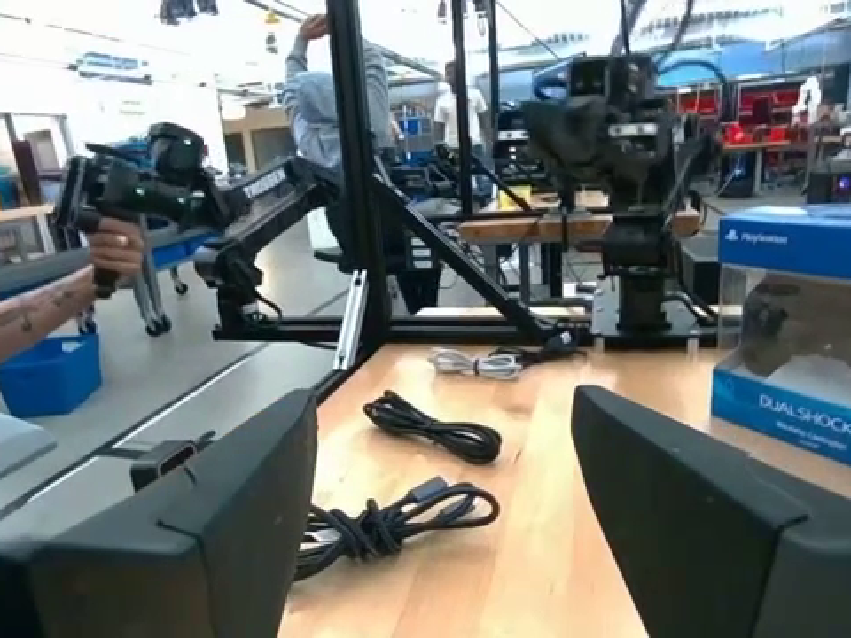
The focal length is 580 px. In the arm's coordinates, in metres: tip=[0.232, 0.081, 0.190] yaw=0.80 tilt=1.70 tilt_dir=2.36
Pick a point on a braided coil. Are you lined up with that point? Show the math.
Braided coil: at (394, 520)
Where the gripper would land if lowered straight down: below the picture
Gap right in the picture ≈ -0.033 m
Gap up in the picture ≈ 0.237 m
Picture right, in the arm's axes = (cos(yaw), sin(yaw)) = (cos(0.80), sin(0.80)) = (0.697, 0.717)
Picture up, in the arm's axes = (-sin(yaw), cos(yaw)) = (-0.717, 0.697)
Move = gap right × picture right + gap up × picture up = -0.033 × (0.697, 0.717) + 0.237 × (-0.717, 0.697) = (-0.193, 0.142) m
Target = tip + move = (0.232, 0.081) + (-0.193, 0.142) = (0.039, 0.223) m
Length of the move = √((-0.193)² + 0.142²) = 0.240 m
Lined up (within 0.02 m)? 0.240 ≥ 0.02, so no
